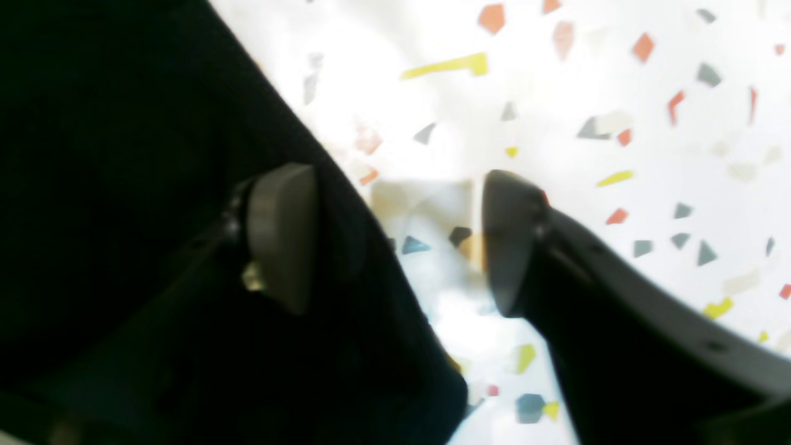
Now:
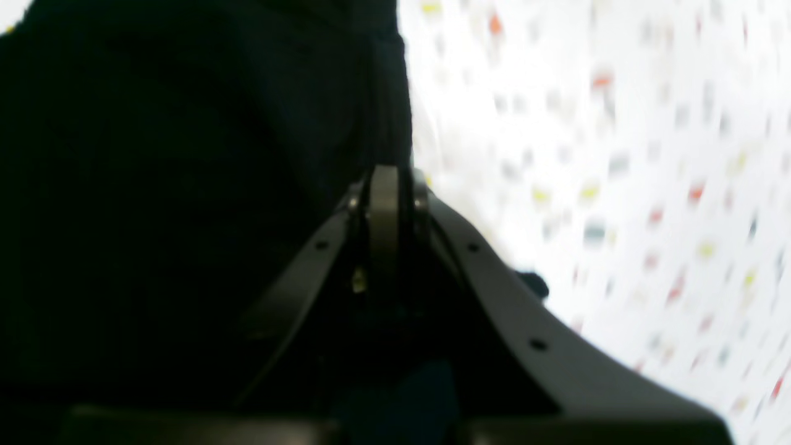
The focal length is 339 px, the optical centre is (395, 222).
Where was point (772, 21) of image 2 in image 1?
[770, 112]
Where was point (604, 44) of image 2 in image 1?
[528, 161]
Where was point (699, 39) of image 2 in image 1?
[666, 144]
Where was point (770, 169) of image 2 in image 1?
[755, 311]
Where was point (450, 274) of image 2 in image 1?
on the gripper
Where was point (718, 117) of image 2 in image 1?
[689, 251]
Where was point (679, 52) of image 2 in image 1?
[637, 166]
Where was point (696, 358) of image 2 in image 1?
out of view
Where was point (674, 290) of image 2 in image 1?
out of view
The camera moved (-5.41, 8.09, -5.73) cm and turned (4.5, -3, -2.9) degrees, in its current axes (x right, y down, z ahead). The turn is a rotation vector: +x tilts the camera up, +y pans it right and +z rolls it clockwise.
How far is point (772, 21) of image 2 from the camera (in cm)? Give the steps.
Match in image 1: (770, 112)
Lens distortion: too large to triangulate
Depth by eye ≈ 17.0 cm
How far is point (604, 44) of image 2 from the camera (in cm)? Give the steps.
Match in image 1: (528, 161)
Lens distortion: small
With the camera's turn undone = (528, 161) rotated by (-4.5, 3, 2.9) degrees = (550, 194)
Shift in y = 194 - 44 = 150 px
Pixels from centre = 194 - 222 = -28 px
Depth = (focal length × move down - pixels from centre × move ahead) / shift = (339 × 8.09 - (-28) × (-5.73)) / 150 = (2742.51 - 160.44) / 150 = 2582.07 / 150 = 17.2 cm
